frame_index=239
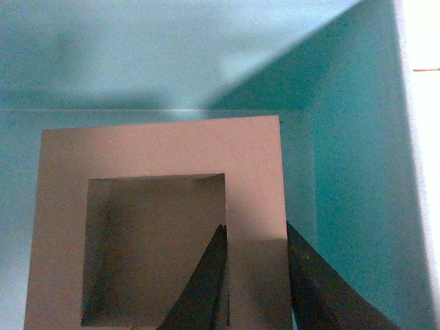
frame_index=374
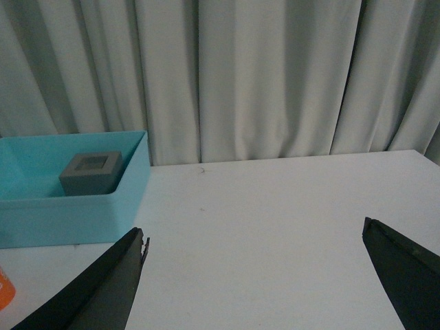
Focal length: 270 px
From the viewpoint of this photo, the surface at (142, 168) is 55.0 centimeters away.
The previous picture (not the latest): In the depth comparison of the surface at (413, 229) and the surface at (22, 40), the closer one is the surface at (413, 229).
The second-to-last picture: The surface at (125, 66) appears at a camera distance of 15.2 centimeters.
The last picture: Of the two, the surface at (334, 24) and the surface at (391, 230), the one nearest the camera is the surface at (391, 230).
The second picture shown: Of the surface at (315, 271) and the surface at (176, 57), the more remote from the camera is the surface at (176, 57).
